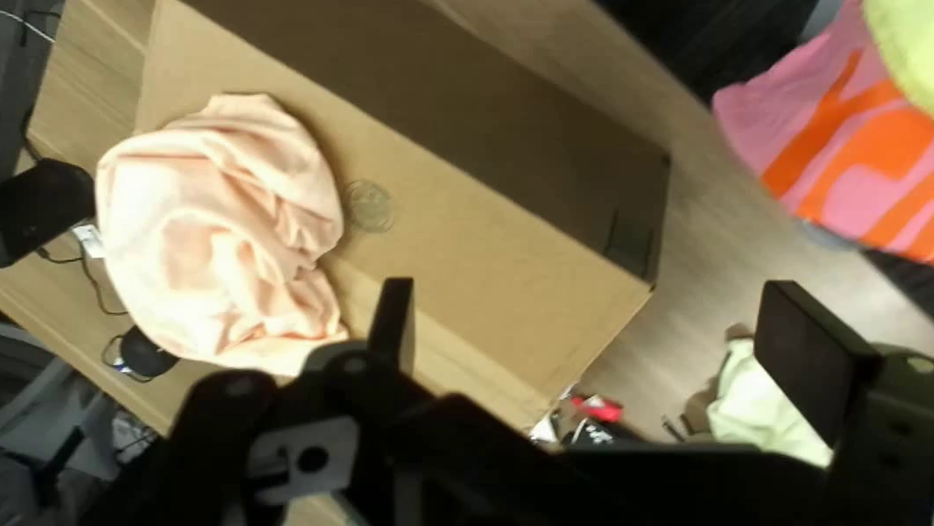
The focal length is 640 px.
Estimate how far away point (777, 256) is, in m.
0.758
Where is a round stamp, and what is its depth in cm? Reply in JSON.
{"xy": [371, 205], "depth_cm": 54.7}
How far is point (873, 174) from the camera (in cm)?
32.5
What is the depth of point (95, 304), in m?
1.242
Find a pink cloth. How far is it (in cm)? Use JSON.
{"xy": [889, 163], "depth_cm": 32.0}
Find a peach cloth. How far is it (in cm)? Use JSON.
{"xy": [209, 237], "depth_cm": 54.0}
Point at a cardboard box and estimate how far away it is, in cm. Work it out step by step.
Position in the image: (483, 273)
Opposite edges: (151, 26), (631, 319)
Size in pixels = √((631 − 151)² + (319 − 26)²) = 562 px
Actual size ≈ 46.3 cm
Distance from the camera = focal length × actual size / size in pixels = 640 × 46.3 / 562 = 52.7 cm
